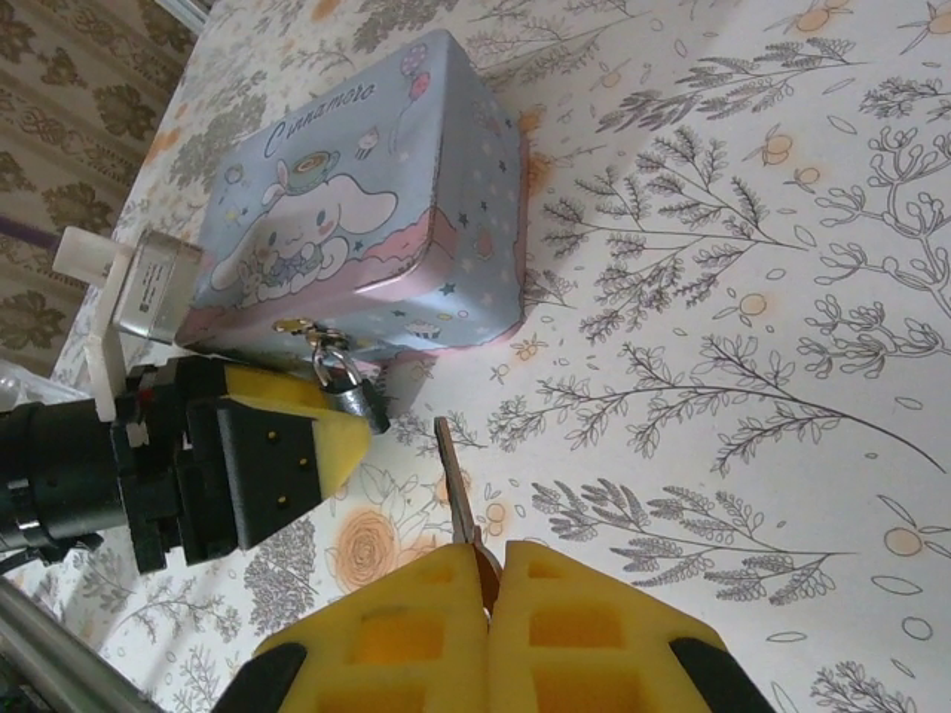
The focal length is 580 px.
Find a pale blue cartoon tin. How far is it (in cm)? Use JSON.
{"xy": [364, 216], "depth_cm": 24.1}
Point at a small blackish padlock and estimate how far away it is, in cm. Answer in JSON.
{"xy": [351, 392], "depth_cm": 27.8}
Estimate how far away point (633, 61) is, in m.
0.29
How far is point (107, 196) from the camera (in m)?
0.70
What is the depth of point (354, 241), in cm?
23.9
